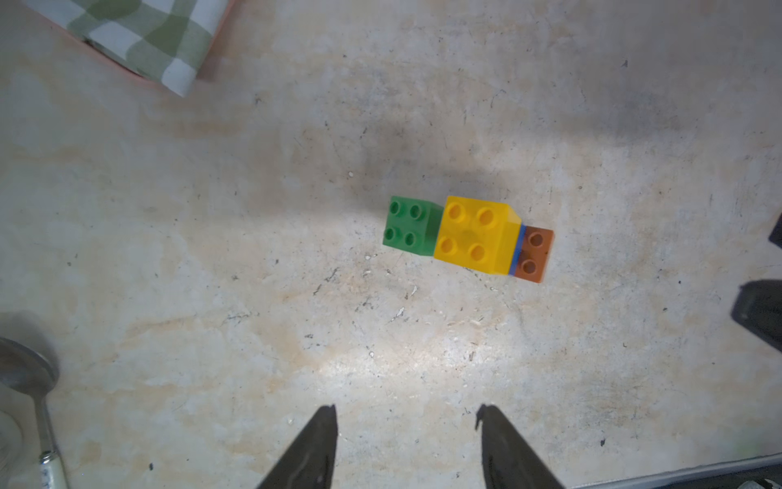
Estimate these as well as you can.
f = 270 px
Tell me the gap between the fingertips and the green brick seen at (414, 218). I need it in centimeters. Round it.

10 centimeters.

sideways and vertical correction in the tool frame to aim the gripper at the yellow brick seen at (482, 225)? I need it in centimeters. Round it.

4 centimeters to the right, 4 centimeters up.

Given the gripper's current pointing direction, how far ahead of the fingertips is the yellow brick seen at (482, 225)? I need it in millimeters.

58 millimeters.

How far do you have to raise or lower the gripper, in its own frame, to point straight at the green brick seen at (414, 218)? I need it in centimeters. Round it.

3 centimeters up.

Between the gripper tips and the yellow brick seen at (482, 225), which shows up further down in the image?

The gripper tips.

